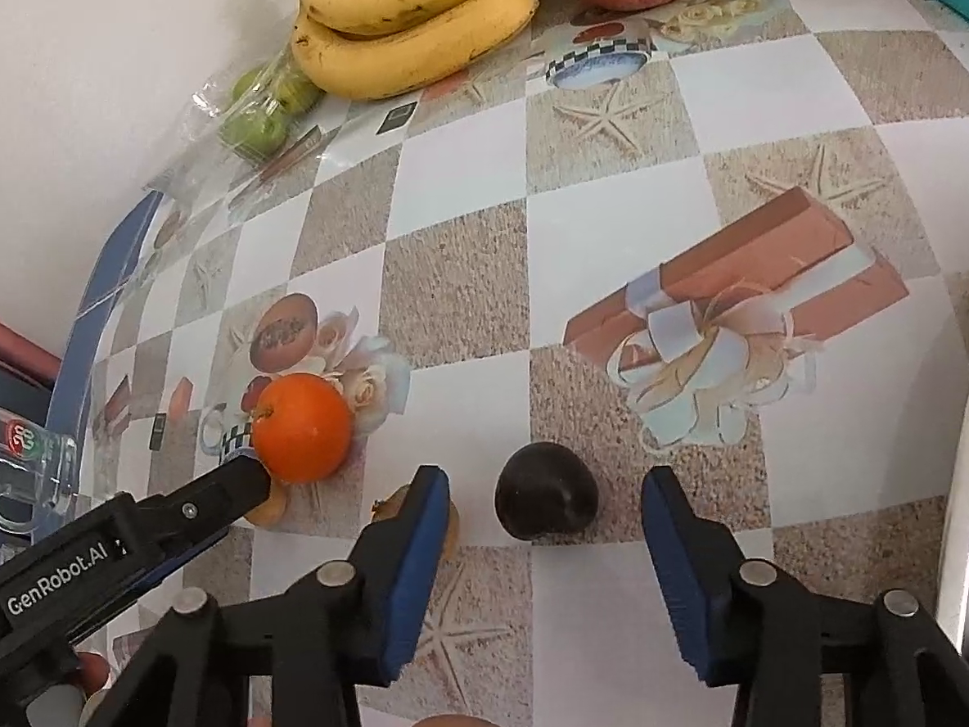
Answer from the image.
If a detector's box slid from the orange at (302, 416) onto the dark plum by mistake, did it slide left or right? right
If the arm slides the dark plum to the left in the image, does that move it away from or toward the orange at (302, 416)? toward
